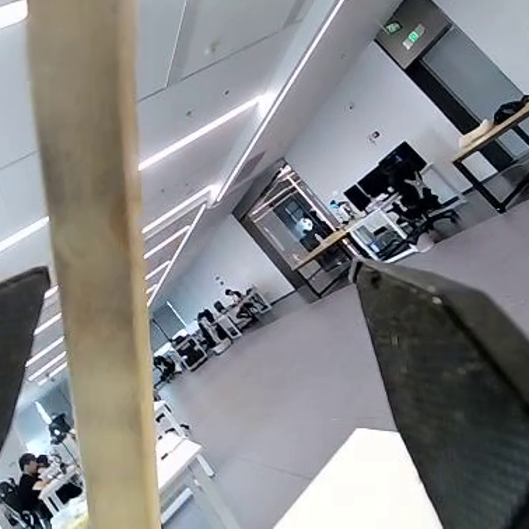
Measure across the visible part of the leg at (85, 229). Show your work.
True span ~ 1.9 cm
Opposite edges: (50, 232), (140, 225)
Span in the image = sqrt((140 - 50)**2 + (232 - 225)**2) = 90 px
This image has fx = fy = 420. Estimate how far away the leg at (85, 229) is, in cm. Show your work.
Depth = focal length * true span / span in the image = 420 * 1.9 / 90 = 8.9 cm
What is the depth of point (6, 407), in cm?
7.9
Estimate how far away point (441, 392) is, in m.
0.066
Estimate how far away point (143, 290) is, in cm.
9.5
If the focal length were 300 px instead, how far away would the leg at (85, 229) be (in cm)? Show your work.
Depth = focal length * true span / span in the image = 300 * 1.9 / 90 = 6.3 cm
